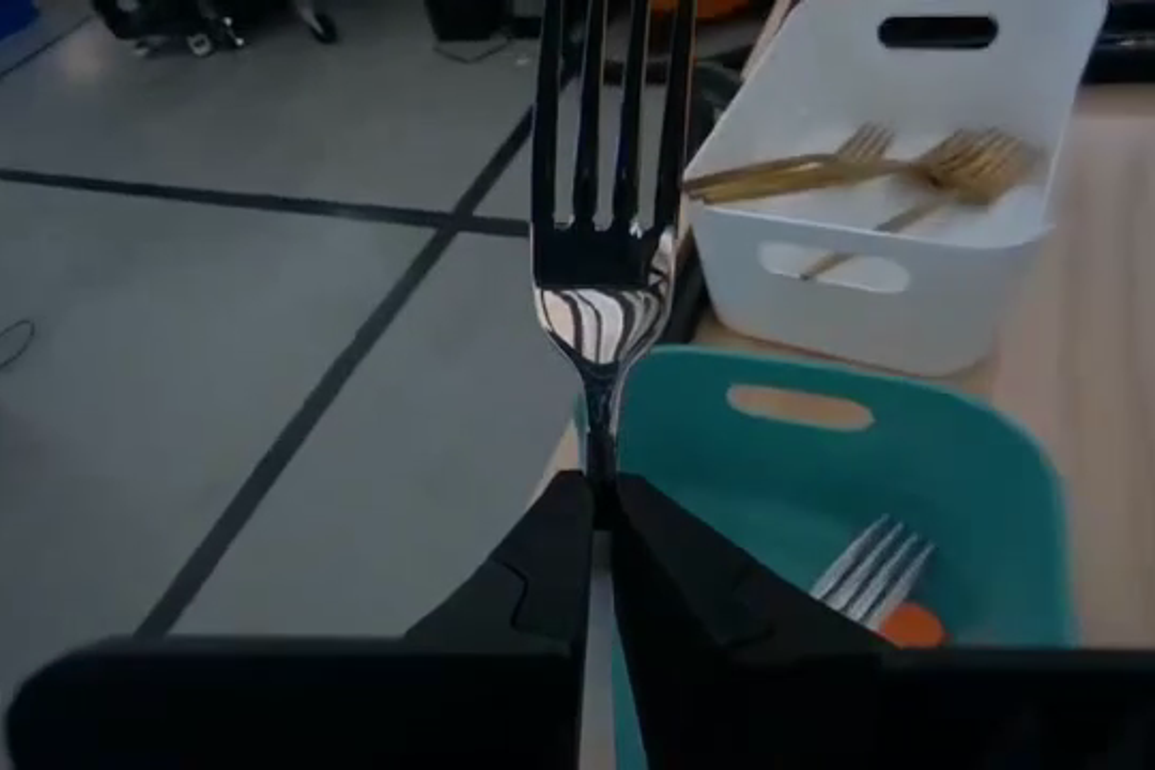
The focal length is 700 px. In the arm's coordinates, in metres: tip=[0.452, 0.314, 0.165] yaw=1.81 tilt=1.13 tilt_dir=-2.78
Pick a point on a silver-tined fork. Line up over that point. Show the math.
Silver-tined fork: at (597, 259)
Where the gripper would land: (612, 512)
Offset right in the image ≈ 0.005 m, ignoring height (the point only appears left of the landing spot because of the viewpoint)
Offset up in the image ≈ 0.026 m
Image right, in the arm's axes = (cos(yaw), sin(yaw)) = (cos(1.81), sin(1.81)) = (-0.237, 0.972)
Image up, in the arm's axes = (-sin(yaw), cos(yaw)) = (-0.972, -0.237)
Move = offset right · image right + offset up · image up = 0.005 · (-0.237, 0.972) + 0.026 · (-0.972, -0.237) = (-0.026, -0.001) m
Target = tip + move = (0.452, 0.314) + (-0.026, -0.001) = (0.426, 0.313) m
Distance to move = √((-0.026)² + (-0.001)²) = 0.026 m
Lined up already (within 0.02 m)? 0.026 ≥ 0.02, so no
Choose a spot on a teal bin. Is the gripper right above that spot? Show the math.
Teal bin: at (972, 458)
Where the gripper would land: (612, 512)
Offset right in the image ≈ 0.096 m
Offset up in the image ≈ 0.069 m
Image right, in the arm's axes = (cos(yaw), sin(yaw)) = (cos(1.81), sin(1.81)) = (-0.237, 0.972)
Image up, in the arm's axes = (-sin(yaw), cos(yaw)) = (-0.972, -0.237)
Move = offset right · image right + offset up · image up = 0.096 · (-0.237, 0.972) + 0.069 · (-0.972, -0.237) = (-0.090, 0.077) m
Target = tip + move = (0.452, 0.314) + (-0.090, 0.077) = (0.362, 0.391) m
Distance to move = √((-0.090)² + 0.077²) = 0.118 m
Lined up (within 0.02 m)? 0.118 ≥ 0.02, so no
